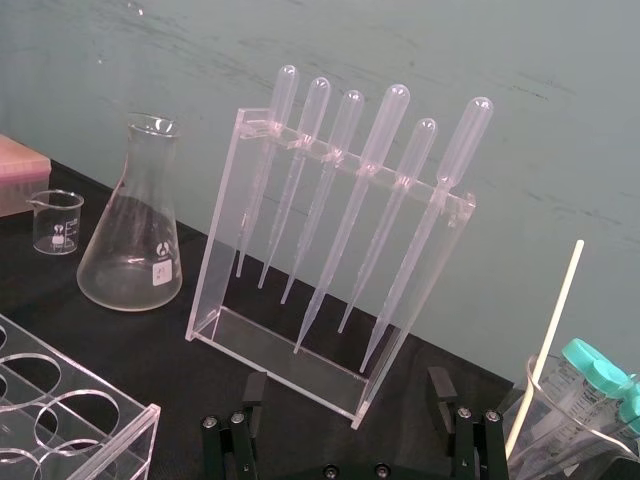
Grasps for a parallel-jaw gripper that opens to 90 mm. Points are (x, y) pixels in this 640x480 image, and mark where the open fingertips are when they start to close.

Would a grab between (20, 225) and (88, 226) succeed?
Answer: Yes

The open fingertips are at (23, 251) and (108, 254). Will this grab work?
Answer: No

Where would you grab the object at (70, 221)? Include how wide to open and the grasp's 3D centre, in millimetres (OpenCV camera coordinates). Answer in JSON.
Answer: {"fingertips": [[14, 225], [94, 229]], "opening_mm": 62, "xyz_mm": [-249, -17, 363]}

